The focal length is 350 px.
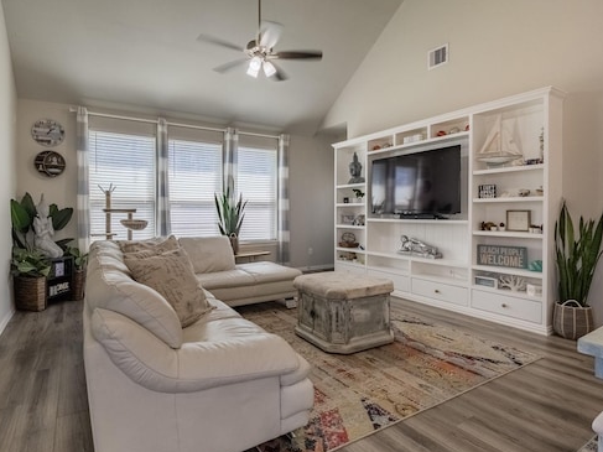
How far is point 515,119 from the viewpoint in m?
3.70

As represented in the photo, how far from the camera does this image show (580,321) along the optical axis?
301cm

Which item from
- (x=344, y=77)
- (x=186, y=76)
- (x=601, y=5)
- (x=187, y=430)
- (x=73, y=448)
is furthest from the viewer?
(x=344, y=77)

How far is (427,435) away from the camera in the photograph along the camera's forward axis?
1754 millimetres

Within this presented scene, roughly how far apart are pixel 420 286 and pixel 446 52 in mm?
2949

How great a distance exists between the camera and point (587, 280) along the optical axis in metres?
3.05

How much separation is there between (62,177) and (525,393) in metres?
5.69

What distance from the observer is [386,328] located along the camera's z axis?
297 centimetres

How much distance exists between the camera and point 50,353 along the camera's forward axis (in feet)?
9.10

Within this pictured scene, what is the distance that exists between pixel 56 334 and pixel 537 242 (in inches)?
184

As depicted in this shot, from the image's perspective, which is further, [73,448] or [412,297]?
[412,297]

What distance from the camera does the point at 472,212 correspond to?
3.84 m

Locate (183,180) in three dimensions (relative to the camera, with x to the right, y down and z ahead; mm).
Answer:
(-1910, -740, 5765)

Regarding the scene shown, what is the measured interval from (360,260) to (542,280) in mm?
2698

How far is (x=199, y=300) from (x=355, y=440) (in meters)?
1.22

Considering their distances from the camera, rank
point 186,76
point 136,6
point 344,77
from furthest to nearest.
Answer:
point 344,77
point 186,76
point 136,6

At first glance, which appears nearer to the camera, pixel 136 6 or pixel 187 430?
pixel 187 430

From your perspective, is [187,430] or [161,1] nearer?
[187,430]

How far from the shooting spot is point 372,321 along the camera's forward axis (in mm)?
2899

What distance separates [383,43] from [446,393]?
16.0 feet

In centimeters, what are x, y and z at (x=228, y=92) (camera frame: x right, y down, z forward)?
(-111, -202, 540)

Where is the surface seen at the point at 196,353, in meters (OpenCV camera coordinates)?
(-0.41, 0.49, 1.37)

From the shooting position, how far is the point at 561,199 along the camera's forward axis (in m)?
3.31
